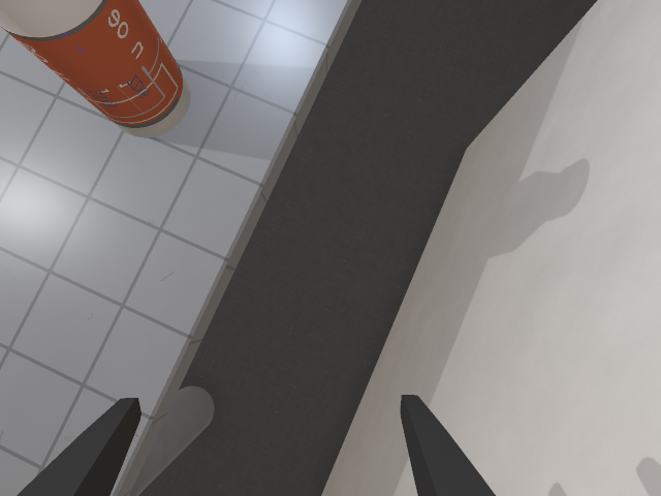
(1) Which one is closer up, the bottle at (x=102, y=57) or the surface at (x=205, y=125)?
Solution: bottle at (x=102, y=57)
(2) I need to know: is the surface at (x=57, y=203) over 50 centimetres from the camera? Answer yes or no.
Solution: no
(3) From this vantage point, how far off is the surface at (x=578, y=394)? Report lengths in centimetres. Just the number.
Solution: 22.3
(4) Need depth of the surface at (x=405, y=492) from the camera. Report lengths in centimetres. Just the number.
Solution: 39.9
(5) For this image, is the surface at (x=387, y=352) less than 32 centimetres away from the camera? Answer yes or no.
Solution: no
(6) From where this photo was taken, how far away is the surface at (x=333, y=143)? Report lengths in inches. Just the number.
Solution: 36.0
